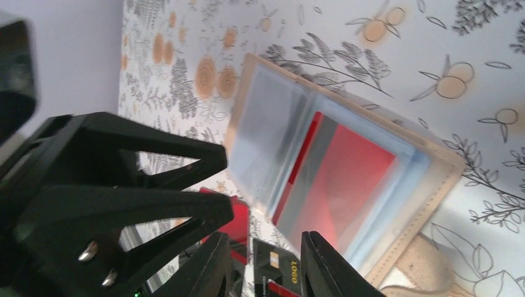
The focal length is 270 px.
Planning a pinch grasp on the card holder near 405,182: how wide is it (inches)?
3.7
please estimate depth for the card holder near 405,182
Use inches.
4.9
